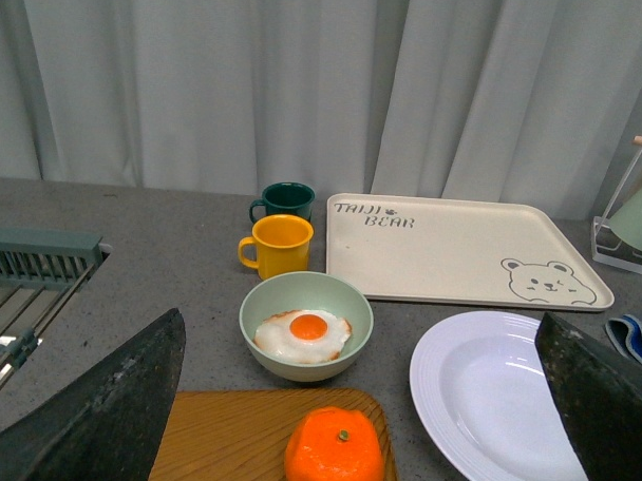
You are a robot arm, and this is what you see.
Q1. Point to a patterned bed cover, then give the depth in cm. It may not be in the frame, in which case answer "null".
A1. null

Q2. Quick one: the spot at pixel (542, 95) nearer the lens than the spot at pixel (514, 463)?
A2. no

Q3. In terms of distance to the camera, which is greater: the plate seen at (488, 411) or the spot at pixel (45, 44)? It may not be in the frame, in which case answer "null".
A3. spot at pixel (45, 44)

